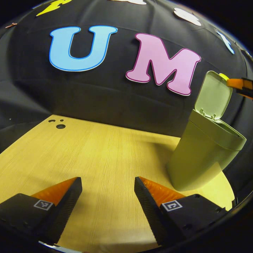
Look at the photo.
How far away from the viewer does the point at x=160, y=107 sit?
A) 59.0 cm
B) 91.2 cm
A
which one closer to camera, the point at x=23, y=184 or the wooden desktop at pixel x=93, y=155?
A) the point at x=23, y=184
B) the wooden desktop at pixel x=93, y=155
A
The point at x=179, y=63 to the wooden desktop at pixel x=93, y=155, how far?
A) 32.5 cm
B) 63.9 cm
B
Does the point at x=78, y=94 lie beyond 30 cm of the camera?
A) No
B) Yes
B
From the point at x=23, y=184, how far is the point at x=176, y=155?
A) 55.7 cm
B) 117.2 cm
A
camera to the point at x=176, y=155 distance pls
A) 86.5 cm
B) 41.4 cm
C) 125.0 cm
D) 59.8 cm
B
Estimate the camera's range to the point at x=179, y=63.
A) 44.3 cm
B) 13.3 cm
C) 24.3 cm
A
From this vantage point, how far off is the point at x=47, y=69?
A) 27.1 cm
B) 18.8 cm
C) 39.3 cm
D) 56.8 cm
C
